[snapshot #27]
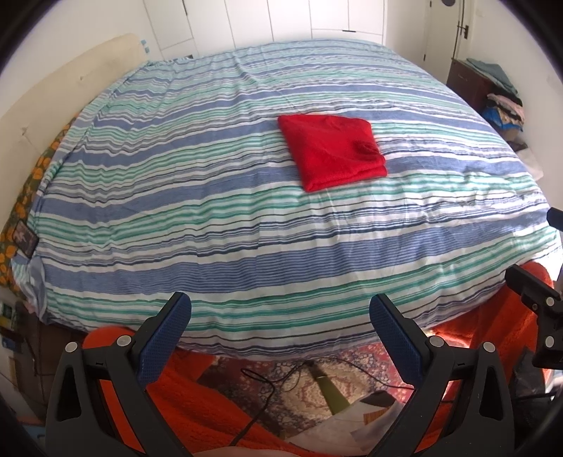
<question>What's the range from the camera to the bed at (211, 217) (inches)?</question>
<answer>15.3</answer>
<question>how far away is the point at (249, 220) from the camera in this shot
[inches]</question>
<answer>14.8</answer>
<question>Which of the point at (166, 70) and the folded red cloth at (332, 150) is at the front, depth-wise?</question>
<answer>folded red cloth at (332, 150)</answer>
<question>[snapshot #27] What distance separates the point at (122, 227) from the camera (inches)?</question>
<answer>16.0</answer>
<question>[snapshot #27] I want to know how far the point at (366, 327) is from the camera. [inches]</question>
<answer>10.1</answer>
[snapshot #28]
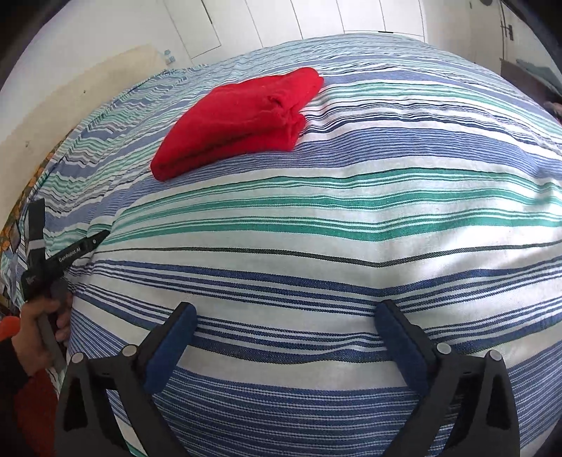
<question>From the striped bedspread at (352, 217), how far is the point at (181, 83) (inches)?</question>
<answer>50.3</answer>
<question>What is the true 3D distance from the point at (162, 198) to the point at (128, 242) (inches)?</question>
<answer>2.2</answer>
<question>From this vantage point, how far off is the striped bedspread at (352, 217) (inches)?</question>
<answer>4.5</answer>
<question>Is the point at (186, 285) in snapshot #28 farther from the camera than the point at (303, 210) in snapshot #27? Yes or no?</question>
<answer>No</answer>
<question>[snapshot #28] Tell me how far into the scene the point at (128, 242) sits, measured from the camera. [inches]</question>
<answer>6.4</answer>
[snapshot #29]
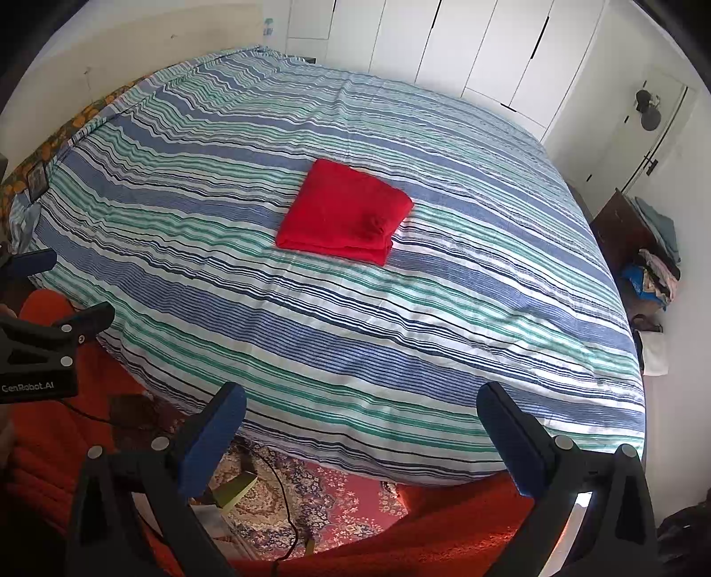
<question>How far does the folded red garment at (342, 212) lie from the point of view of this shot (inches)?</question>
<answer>17.0</answer>
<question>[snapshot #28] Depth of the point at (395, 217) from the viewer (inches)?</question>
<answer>4.1</answer>
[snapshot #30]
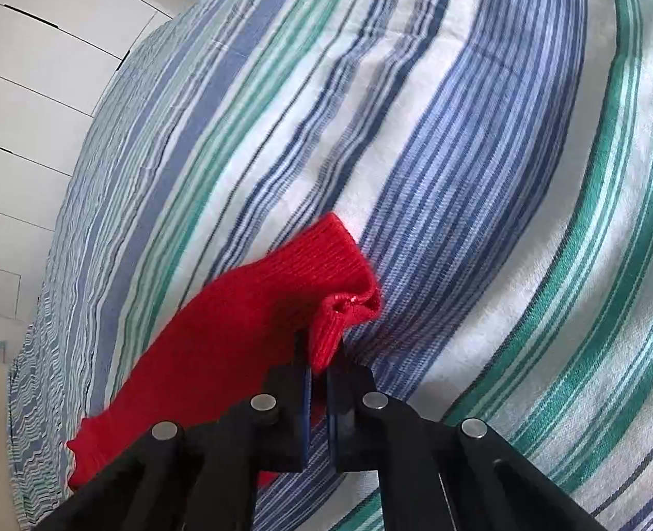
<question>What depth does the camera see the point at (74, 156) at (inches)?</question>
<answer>55.3</answer>
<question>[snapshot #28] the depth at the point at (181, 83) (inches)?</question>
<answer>33.7</answer>
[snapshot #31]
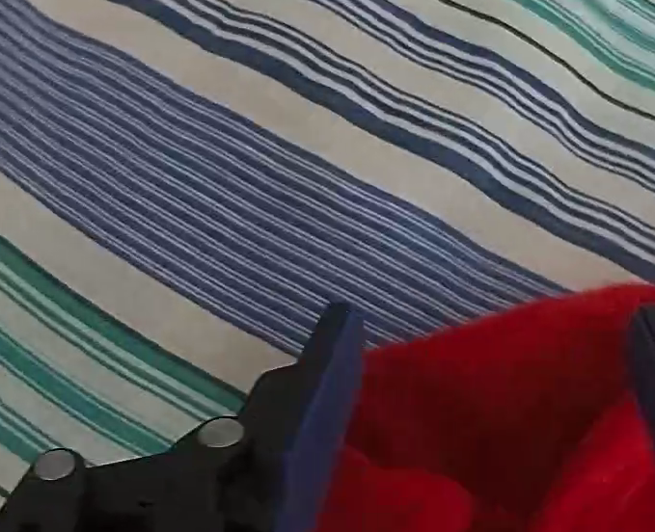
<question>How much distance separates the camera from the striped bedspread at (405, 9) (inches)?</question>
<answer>7.2</answer>
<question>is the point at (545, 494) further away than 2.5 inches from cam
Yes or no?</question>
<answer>Yes</answer>
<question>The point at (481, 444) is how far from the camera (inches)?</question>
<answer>5.6</answer>
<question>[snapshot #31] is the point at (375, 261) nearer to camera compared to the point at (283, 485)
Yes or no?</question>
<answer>No</answer>
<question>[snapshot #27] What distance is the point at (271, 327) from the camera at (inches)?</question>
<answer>10.8</answer>
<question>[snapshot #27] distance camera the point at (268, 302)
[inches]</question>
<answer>11.6</answer>
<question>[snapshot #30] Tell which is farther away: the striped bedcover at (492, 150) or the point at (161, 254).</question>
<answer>point at (161, 254)</answer>
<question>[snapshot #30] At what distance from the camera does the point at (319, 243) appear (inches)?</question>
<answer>4.7</answer>
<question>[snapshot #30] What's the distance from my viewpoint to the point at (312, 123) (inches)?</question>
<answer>5.6</answer>
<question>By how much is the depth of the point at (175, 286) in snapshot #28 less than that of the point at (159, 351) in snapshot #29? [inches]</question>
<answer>6.6</answer>
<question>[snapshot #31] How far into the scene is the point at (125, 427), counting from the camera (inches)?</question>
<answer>5.8</answer>
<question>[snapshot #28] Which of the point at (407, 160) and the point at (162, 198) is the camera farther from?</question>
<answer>point at (162, 198)</answer>
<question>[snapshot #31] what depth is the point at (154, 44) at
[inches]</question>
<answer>6.8</answer>
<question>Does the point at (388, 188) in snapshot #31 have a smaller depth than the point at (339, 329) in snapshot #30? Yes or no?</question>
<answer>No</answer>
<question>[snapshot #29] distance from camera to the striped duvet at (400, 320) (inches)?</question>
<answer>14.7</answer>
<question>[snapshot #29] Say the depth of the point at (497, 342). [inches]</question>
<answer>14.9</answer>
